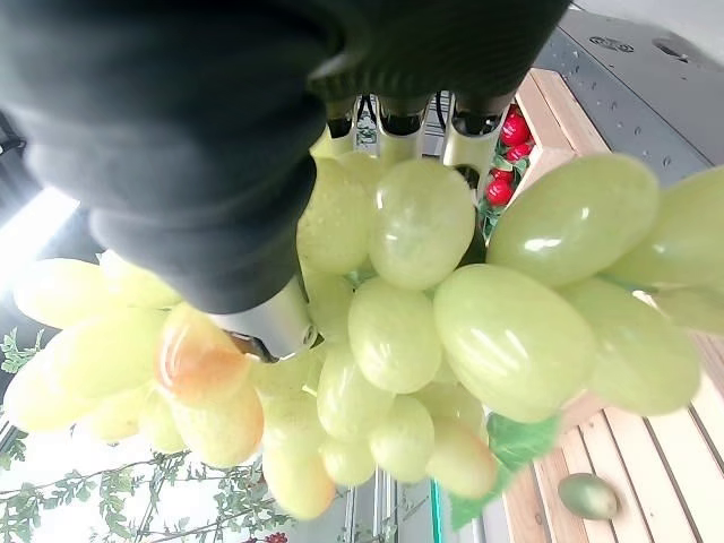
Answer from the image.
Input: Estimate the true distance between the point at column 475, row 68 and the point at column 576, row 344. Round it. Don't use digits.
Output: six centimetres
Input: whether the point at column 576, row 344 is farther from the viewer than the point at column 122, row 95
Output: yes
Input: dist the point at column 391, row 54 to the point at column 122, row 95? Round it. Don't use digits.
Output: five centimetres
